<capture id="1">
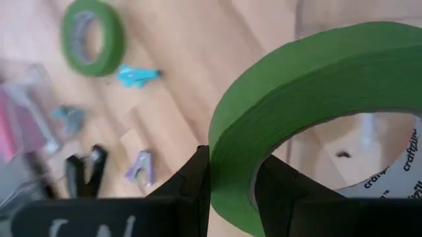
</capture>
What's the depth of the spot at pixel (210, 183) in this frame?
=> It's roughly 8.9 centimetres from the lens.
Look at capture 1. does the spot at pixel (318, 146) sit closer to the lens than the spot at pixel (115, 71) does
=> Yep
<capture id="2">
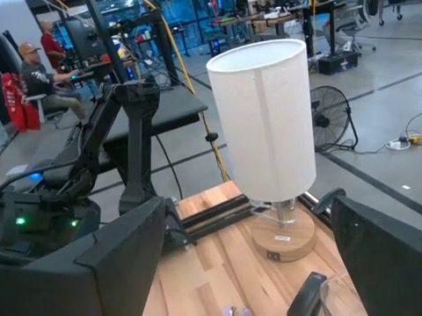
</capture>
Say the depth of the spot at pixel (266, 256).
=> About 60.4 centimetres from the camera.
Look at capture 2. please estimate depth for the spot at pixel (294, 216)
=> Somewhere near 63.4 centimetres.
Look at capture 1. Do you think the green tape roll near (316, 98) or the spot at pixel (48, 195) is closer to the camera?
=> Closer: the green tape roll near (316, 98)
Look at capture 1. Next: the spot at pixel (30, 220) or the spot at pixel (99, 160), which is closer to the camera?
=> The spot at pixel (30, 220) is nearer the lens.
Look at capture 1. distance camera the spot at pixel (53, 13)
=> I'd estimate 40.8 centimetres.
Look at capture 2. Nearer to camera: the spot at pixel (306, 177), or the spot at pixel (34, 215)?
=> The spot at pixel (34, 215) is nearer.
